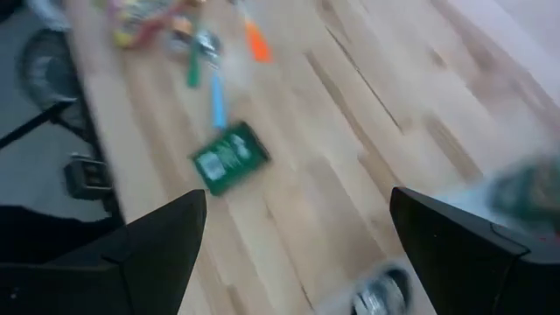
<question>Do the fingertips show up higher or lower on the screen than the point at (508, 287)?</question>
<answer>Higher</answer>
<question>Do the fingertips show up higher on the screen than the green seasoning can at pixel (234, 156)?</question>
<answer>No</answer>
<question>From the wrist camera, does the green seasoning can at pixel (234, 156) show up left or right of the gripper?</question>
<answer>Left</answer>
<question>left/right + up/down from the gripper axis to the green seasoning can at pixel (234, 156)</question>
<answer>Left: 6.3 centimeters, down: 6.1 centimeters</answer>
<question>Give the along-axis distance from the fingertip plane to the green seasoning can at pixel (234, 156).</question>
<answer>Approx. 21.6 centimeters</answer>
